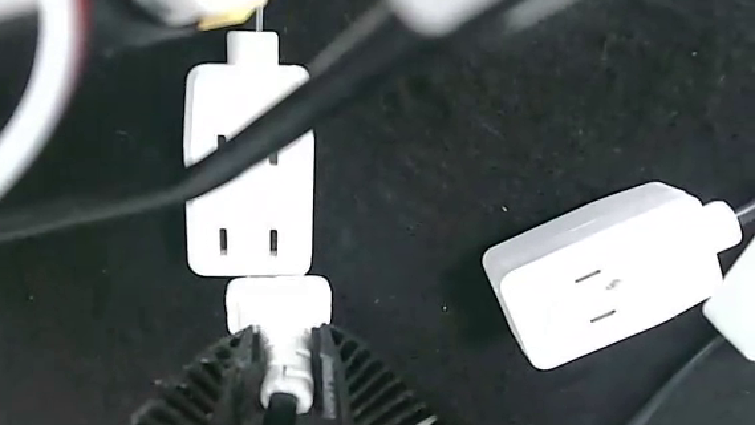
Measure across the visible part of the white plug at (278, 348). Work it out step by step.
Actual size ≈ 2.5 cm
Edge pixels: (278, 278), (278, 392)
Size in the image = 392 - 278 = 114 px
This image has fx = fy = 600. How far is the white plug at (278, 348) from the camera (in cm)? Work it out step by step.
Distance = focal length · actual size / size in the image = 600 · 2.5 / 114 = 13.2 cm
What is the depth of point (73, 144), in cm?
15.2
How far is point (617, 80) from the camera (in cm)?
13.9
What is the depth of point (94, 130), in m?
0.150
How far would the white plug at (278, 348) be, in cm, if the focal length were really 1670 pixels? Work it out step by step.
Distance = focal length · actual size / size in the image = 1670 · 2.5 / 114 = 36.6 cm
